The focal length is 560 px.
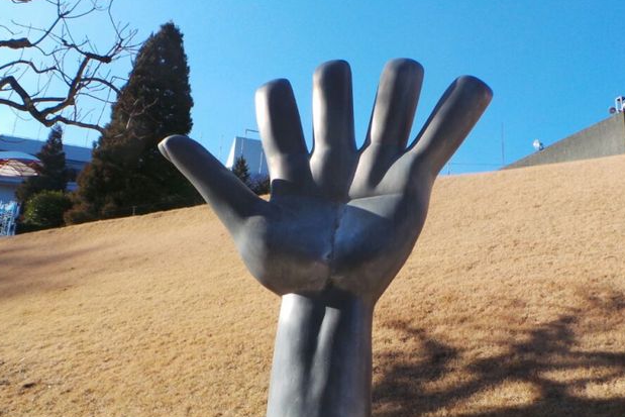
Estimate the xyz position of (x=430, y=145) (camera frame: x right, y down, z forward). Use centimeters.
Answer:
(64, -34, 304)

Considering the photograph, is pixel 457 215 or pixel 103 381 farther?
pixel 457 215

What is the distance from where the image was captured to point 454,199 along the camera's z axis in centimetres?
1335

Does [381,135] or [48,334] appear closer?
[381,135]

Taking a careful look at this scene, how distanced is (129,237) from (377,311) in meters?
11.2

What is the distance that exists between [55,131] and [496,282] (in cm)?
4866

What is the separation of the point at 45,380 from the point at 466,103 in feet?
20.6

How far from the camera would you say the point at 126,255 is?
1446 cm

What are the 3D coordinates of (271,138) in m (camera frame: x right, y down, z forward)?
(-0.24, -0.41, 3.33)

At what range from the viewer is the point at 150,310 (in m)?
9.46

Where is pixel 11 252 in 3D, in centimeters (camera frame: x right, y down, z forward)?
(-890, 131, 1715)

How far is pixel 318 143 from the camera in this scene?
11.0 ft

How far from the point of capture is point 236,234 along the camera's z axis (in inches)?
121

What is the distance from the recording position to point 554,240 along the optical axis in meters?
8.84

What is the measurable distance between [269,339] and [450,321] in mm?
2266

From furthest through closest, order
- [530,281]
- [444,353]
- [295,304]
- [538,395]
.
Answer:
[530,281], [444,353], [538,395], [295,304]

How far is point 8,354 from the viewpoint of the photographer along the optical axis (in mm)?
8152

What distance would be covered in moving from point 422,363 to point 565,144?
15867 millimetres

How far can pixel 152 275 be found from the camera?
1200cm

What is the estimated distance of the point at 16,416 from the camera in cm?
612

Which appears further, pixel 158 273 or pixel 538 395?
pixel 158 273

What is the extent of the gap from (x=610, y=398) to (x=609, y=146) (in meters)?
14.6

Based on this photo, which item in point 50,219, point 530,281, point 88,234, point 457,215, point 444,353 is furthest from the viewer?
point 50,219
